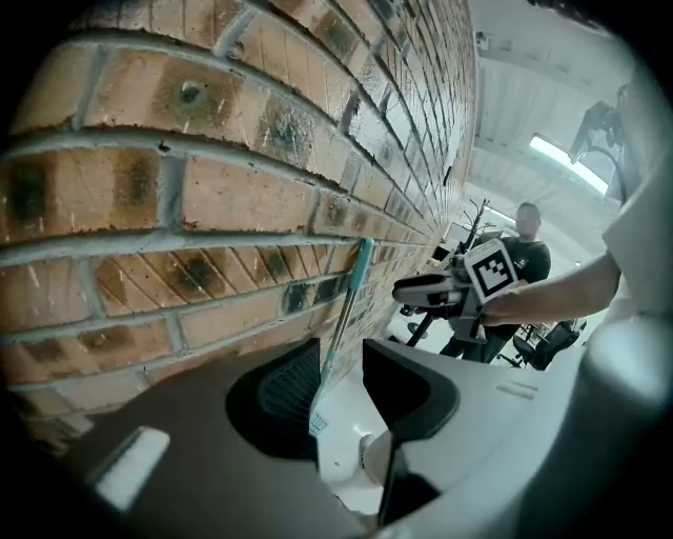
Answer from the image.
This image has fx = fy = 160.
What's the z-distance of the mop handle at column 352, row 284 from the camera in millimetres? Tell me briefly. About 296 mm from the camera.
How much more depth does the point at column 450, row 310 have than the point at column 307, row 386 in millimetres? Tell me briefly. Depth difference is 141 mm.
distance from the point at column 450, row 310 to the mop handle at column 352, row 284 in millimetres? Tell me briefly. Around 178 mm, point to point.
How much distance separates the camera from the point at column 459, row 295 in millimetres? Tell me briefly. Roughly 207 mm.
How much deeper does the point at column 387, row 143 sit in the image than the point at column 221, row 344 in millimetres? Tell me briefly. The gap is 54 mm.
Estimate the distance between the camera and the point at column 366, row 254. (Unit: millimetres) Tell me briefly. Looks like 277 mm.
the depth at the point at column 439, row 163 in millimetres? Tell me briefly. Close to 469 mm.
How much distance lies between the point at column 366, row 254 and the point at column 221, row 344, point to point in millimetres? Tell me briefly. Around 251 mm, point to point.
